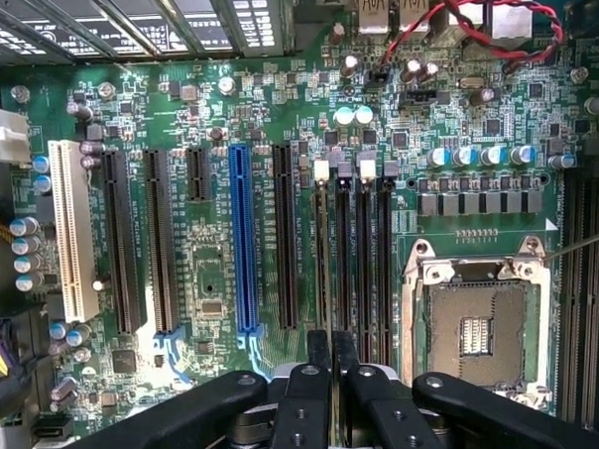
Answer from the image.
the motherboard located at <211, 278> camera depth - 19.9 centimeters.
the bare processor socket located at <476, 332> to the motherboard located at <211, 278> straight line - 13.9 centimeters.
the bare processor socket located at <476, 332> distance from viewpoint - 20.0 centimeters.
pixel <310, 107> range from camera - 19.2 centimeters.
